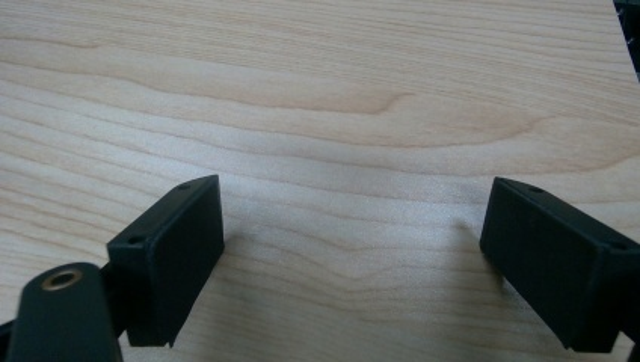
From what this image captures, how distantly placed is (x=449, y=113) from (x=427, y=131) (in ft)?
0.041

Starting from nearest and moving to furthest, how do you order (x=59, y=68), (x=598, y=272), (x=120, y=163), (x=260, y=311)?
(x=598, y=272) → (x=260, y=311) → (x=120, y=163) → (x=59, y=68)

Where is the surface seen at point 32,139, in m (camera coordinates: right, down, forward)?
(-0.106, -0.015, 0.121)

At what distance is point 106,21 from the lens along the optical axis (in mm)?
150

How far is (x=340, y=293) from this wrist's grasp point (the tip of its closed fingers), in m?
0.031

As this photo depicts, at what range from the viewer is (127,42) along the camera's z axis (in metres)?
0.143

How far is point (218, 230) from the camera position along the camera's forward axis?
3.37 inches

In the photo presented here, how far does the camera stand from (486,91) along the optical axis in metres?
0.131

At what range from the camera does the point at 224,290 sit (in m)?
0.098

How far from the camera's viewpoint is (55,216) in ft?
0.352

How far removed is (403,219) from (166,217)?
72 mm

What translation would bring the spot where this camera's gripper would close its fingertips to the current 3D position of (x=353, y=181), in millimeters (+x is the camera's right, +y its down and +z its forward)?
(3, -6, 1)

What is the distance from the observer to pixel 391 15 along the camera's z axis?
5.94 inches

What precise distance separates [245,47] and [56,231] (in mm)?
98

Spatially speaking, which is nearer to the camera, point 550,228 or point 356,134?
point 550,228

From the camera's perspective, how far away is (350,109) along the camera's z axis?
0.417ft

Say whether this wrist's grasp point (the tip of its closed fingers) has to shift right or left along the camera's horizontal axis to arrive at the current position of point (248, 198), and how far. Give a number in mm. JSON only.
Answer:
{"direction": "left", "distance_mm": 33}

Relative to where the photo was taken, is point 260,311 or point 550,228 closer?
point 550,228

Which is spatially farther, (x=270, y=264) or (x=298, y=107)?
(x=298, y=107)

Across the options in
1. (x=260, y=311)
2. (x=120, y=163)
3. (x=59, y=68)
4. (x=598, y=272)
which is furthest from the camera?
(x=59, y=68)

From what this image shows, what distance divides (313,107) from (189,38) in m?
0.068

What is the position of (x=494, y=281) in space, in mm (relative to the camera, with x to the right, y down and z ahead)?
(53, 31, 99)

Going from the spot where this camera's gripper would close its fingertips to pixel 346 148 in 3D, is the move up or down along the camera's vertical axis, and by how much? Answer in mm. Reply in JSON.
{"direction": "up", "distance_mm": 18}

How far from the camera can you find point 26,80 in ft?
0.439

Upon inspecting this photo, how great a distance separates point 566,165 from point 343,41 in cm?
9.9

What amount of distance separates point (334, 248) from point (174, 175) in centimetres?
6.1

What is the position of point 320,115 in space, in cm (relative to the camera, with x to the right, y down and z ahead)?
(0.1, -2.5, 12.5)
